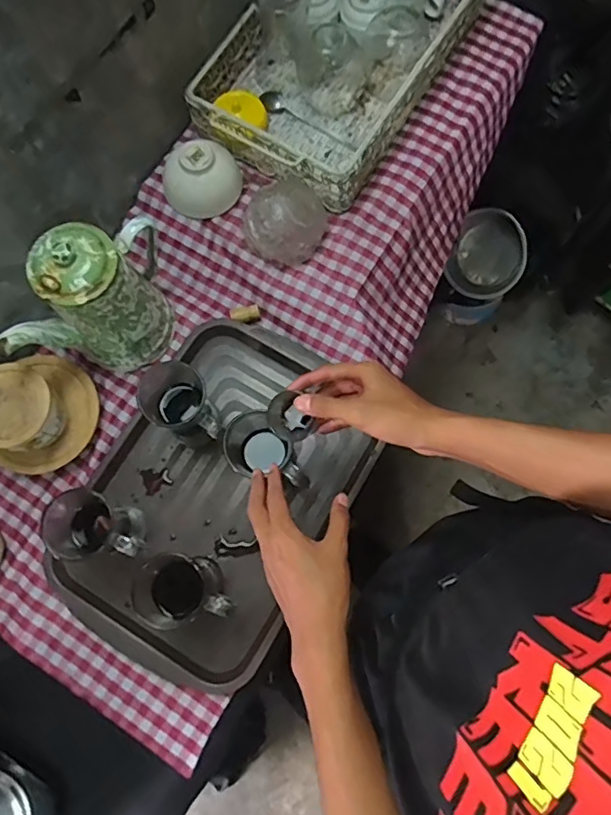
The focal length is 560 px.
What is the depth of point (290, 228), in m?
0.702
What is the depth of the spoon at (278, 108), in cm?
80.7
